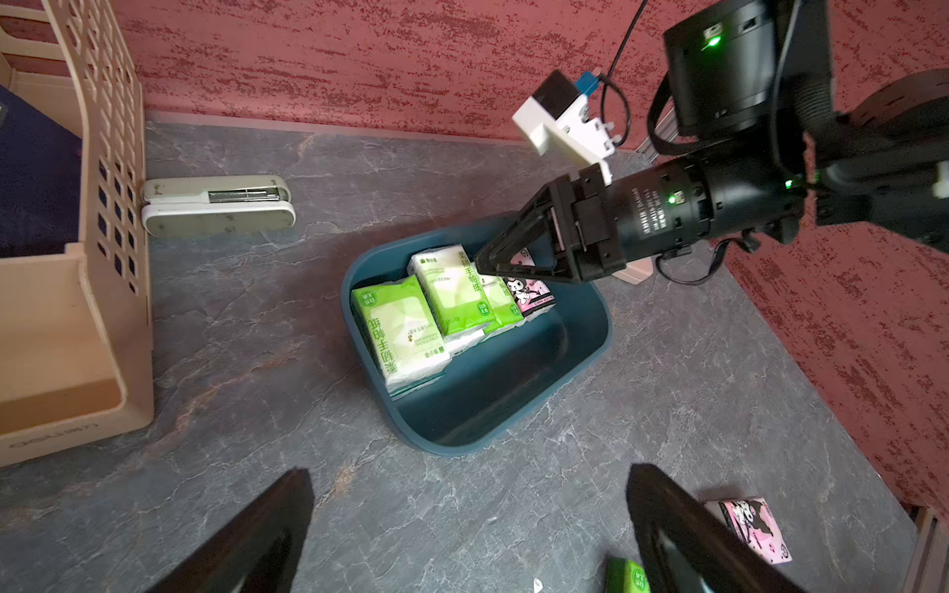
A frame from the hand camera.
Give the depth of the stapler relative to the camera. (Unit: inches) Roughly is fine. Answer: Approximately 11 in.
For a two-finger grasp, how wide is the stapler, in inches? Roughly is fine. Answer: It measures about 2 in.
